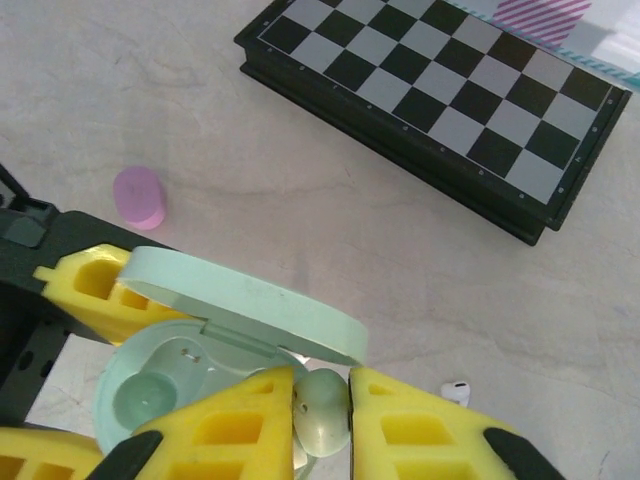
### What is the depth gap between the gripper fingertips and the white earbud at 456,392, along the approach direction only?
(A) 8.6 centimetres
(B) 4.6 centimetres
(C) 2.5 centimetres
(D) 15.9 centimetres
(D)

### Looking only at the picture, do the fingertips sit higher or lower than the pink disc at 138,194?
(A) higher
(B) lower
(B)

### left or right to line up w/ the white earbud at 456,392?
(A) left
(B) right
(B)

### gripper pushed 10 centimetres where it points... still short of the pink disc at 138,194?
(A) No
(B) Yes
(B)

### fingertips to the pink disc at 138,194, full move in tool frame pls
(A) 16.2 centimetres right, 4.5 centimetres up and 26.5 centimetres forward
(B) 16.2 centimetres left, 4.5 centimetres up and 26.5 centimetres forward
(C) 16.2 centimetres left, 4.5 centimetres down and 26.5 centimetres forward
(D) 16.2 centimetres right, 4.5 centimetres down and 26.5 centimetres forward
(C)

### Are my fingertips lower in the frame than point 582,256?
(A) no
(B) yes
(B)

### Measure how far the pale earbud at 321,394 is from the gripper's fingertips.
0.7 centimetres

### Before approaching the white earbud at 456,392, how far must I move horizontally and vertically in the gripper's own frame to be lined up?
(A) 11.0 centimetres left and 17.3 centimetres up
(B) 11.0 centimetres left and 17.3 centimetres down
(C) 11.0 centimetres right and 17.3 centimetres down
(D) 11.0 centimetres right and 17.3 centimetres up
(C)

